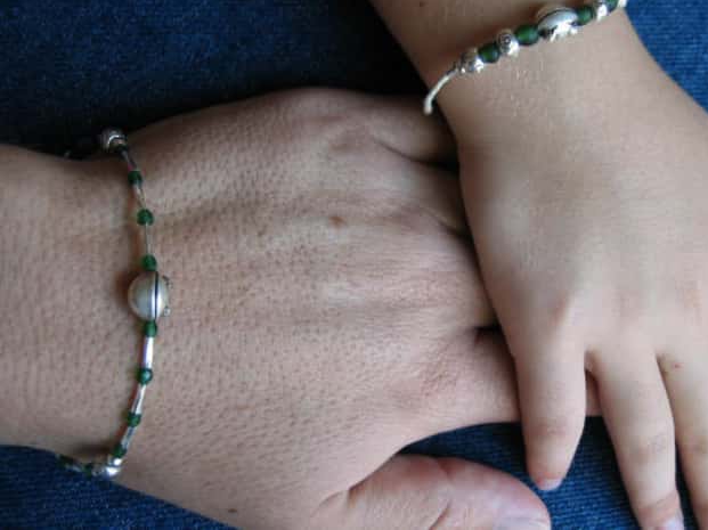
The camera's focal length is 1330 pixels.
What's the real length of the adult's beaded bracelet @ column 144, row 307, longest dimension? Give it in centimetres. Around 6.2 centimetres
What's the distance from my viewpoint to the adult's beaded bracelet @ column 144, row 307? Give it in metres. Around 0.243 metres
